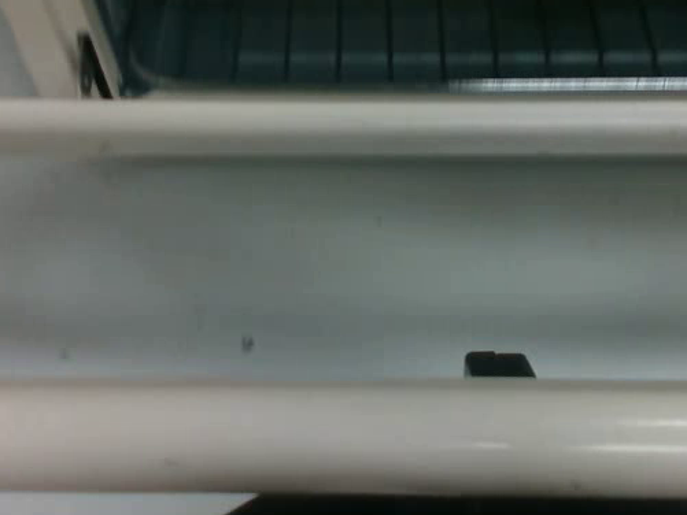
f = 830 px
Operator: What's the z-distance of the spot at pixel (11, 197) from the camera, in centimeters?
Robot: 39.2cm
Operator: Estimate the camera's range to the spot at pixel (258, 245). Measure in centimeters.
Robot: 37.4cm
Operator: What's the depth to the spot at pixel (539, 218), in centimeters?
Robot: 37.8cm
Operator: Give me the direct distance from the spot at pixel (231, 329) to the spot at pixel (328, 243). Measure in centimeters.
Robot: 5.9cm
Operator: Can you tell how far the spot at pixel (328, 243) is from the camera, in centimeters?
Robot: 37.4cm
Operator: The spot at pixel (539, 218) to the spot at pixel (258, 245), how far, in centimeters?
Robot: 12.9cm
